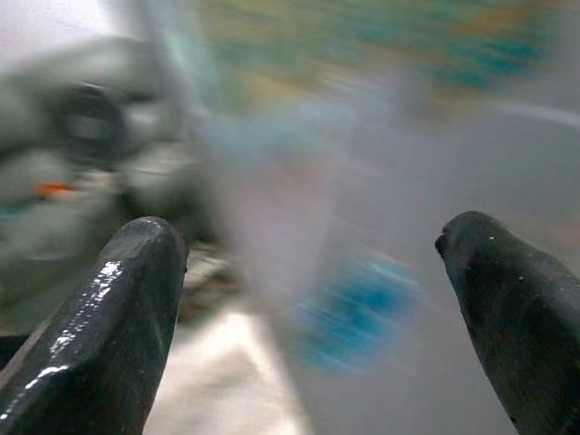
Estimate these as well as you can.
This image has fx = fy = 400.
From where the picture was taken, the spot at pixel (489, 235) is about 3.3 inches away.
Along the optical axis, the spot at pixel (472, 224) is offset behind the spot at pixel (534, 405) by 0.9 inches.
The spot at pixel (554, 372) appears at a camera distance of 2.4 inches.
